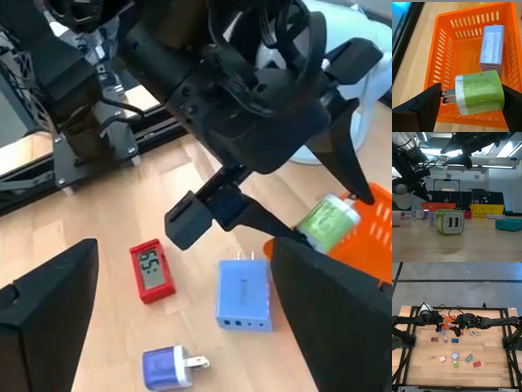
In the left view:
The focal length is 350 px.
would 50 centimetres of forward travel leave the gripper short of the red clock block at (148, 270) no
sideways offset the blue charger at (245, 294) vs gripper Close to 6.6 centimetres right.
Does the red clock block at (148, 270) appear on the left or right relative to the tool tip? I'm going with left.
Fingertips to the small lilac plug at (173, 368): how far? Close to 20.6 centimetres.
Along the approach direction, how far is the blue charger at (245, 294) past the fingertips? 15.5 centimetres in the pointing direction.
